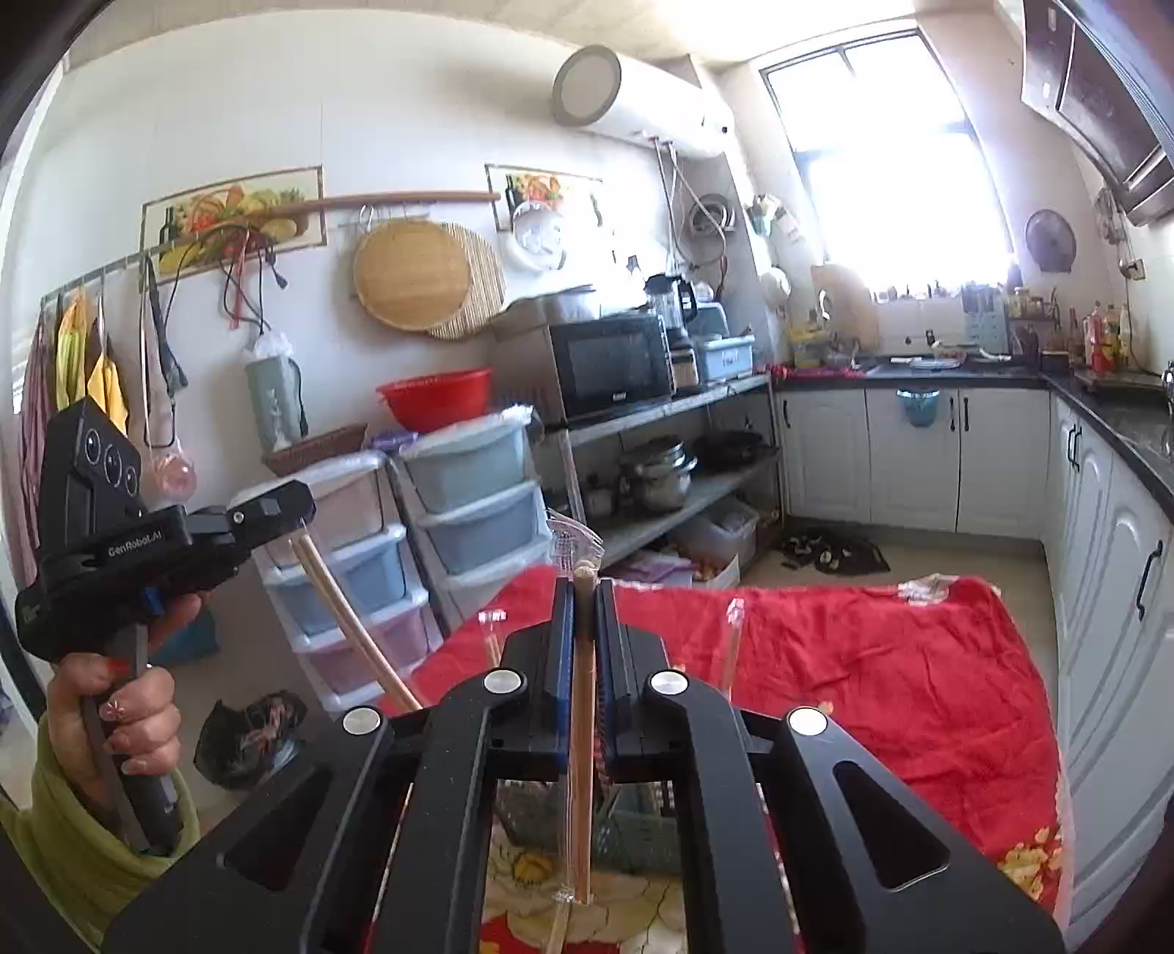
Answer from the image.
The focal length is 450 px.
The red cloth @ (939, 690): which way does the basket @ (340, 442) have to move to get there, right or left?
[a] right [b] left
[a]
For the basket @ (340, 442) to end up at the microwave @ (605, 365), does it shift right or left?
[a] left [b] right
[b]
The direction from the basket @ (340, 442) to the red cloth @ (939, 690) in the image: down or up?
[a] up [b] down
[b]
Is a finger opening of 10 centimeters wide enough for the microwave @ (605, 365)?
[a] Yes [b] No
[b]
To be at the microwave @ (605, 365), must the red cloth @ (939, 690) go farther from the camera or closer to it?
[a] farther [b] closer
[a]
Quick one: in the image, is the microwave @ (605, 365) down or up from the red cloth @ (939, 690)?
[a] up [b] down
[a]
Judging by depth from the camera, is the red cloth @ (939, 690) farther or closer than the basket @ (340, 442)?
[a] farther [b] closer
[b]
